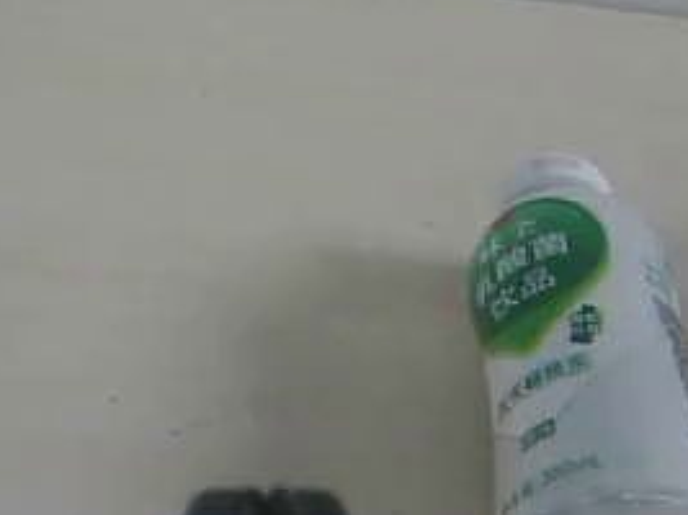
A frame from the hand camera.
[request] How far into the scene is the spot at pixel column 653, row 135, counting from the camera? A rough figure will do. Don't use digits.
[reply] Twenty-three inches.
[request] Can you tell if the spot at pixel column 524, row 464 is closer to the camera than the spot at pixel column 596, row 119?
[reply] Yep.
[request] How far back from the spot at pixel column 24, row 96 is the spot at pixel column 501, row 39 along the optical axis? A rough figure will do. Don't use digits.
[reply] Four inches.
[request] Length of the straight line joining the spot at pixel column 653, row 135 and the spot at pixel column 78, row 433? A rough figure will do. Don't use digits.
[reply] Twelve inches.
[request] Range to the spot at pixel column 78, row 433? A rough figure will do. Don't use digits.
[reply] Fifteen inches.
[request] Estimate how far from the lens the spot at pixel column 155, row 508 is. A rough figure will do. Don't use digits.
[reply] Fourteen inches.
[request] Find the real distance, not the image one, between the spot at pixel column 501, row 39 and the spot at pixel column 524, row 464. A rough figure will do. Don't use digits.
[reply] Fourteen inches.
